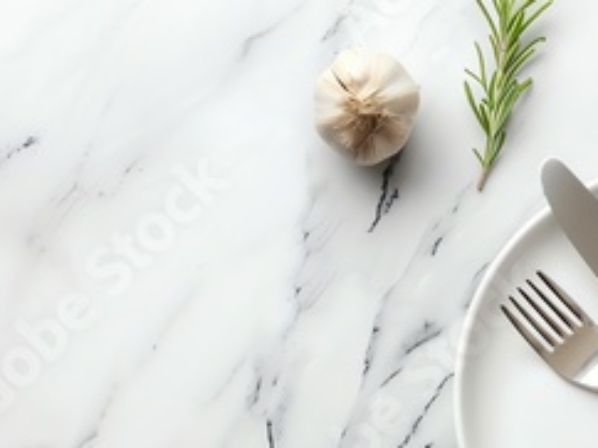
From the lens, the point at [310, 422] is about 83.4 centimetres away.
From the lens, the point at [100, 115] is about 84.3 centimetres away.
From the lens, the point at [450, 424] is about 83.0 centimetres away.
From the lens, the point at [216, 43] is about 83.8 centimetres away.
From the lens, the garlic bulb at [366, 105] is about 79.9 centimetres away.
